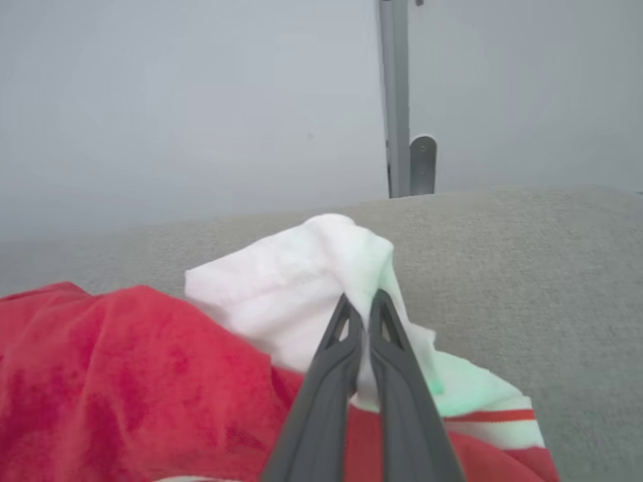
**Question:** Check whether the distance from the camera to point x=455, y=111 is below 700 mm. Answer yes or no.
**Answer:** yes

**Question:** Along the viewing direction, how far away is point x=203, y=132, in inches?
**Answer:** That's 18.9 in.

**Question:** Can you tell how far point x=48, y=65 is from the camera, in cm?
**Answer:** I'd say 42.1 cm.

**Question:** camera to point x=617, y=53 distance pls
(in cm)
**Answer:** 42.1 cm or so.

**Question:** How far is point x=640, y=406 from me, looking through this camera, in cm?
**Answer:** Roughly 16.8 cm from the viewpoint.

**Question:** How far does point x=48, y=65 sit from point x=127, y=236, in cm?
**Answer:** 25.2 cm or so.

